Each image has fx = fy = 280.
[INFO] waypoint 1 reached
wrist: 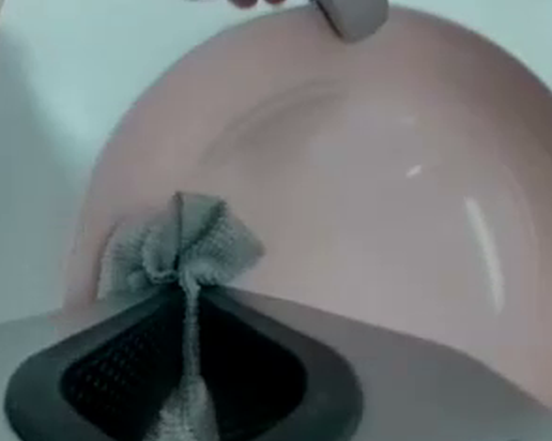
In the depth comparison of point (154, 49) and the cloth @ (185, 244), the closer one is the cloth @ (185, 244).
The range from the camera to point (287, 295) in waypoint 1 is 13 centimetres.
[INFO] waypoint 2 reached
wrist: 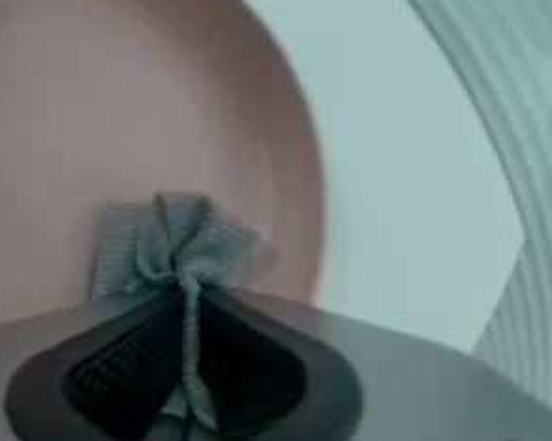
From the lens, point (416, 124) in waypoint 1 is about 15 centimetres away.
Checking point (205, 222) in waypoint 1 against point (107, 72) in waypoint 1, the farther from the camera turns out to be point (107, 72) in waypoint 1.
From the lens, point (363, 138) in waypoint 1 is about 15 centimetres away.
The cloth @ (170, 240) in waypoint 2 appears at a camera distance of 11 centimetres.
